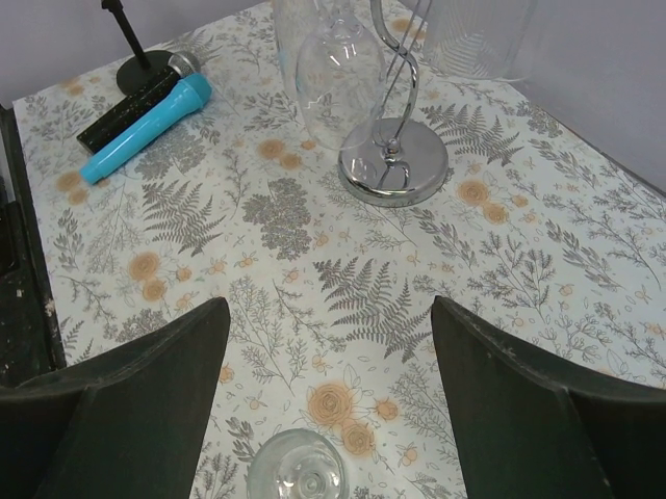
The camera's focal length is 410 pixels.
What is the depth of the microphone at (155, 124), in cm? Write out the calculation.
Actual span ≈ 23.1 cm
Opposite edges: (90, 182), (206, 80)
Span in the image = √((206 − 90)² + (182 − 80)²) = 154 px
Distance from the camera = focal length × actual span / span in the image = 410 × 23.1 / 154 = 61.5 cm
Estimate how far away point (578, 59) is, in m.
0.531
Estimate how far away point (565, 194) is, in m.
0.509
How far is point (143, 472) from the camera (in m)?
0.084
